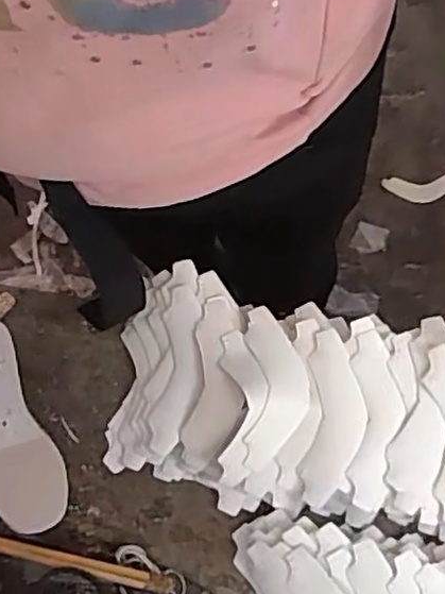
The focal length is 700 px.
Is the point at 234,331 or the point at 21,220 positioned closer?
the point at 234,331

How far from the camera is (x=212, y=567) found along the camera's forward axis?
485 millimetres

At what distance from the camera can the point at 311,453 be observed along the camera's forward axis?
0.481m

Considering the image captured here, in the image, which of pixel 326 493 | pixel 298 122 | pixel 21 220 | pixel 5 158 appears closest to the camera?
pixel 5 158

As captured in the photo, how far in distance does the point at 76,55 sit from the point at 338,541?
1.147ft

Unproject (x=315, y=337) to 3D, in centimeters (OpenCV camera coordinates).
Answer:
(6.6, 2.9, 49.6)

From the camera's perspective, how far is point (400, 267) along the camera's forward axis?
1245mm

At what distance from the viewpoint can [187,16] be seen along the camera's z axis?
8.90 inches

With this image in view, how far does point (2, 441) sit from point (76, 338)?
0.298 ft

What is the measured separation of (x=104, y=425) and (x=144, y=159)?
0.779 ft

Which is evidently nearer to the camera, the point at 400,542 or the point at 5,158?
the point at 5,158

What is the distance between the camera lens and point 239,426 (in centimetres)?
47.0

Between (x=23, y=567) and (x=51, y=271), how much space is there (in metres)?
0.840

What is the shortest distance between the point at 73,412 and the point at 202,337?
113 mm

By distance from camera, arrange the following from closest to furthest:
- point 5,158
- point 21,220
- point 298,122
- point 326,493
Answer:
point 5,158, point 298,122, point 326,493, point 21,220

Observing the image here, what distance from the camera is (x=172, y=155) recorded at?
0.356 meters

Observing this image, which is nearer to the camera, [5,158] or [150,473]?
[5,158]

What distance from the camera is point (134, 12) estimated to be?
222 mm

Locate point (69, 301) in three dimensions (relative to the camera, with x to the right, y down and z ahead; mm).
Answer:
(-116, 3, 531)

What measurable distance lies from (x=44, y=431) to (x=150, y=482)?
8.6cm

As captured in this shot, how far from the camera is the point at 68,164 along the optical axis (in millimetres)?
332

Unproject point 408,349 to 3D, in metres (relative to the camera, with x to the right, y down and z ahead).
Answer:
(0.129, 0.036, 0.488)

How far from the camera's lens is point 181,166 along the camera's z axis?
378mm
